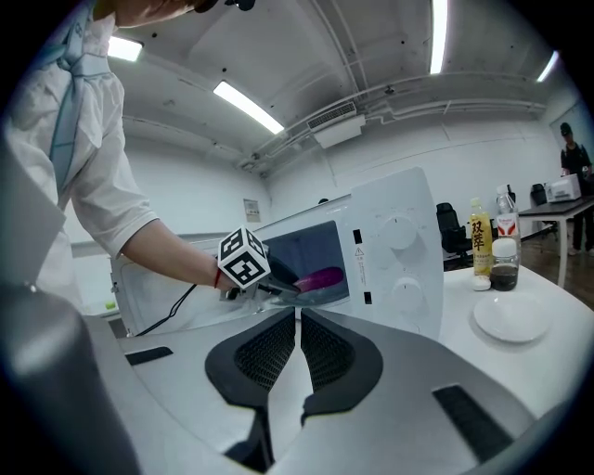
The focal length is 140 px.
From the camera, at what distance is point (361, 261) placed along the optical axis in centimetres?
20.6

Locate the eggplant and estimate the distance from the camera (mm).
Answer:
[319,277], 316 mm

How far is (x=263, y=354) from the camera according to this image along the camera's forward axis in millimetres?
68

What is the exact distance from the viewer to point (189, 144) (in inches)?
74.03

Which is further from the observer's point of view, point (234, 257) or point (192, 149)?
point (192, 149)

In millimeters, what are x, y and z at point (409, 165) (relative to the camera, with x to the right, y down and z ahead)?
(2115, -1388, 2050)

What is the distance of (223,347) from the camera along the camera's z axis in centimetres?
5.4

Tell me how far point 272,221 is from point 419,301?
12.212 ft

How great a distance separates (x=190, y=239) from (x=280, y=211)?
7.271 ft

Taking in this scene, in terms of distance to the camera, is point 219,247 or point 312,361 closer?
point 312,361

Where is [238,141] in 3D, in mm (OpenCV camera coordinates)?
(-1227, -2048, 2470)

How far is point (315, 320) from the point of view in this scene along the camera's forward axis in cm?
8.4

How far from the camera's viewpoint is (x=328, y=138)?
7.789 ft

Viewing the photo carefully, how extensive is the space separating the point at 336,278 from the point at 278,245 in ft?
0.90

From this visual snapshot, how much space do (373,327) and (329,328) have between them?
2.7 cm

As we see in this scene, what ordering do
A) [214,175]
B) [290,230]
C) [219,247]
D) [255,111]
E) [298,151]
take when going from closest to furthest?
[219,247], [290,230], [255,111], [214,175], [298,151]

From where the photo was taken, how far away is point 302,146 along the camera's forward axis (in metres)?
2.96

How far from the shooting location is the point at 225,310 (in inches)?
13.09
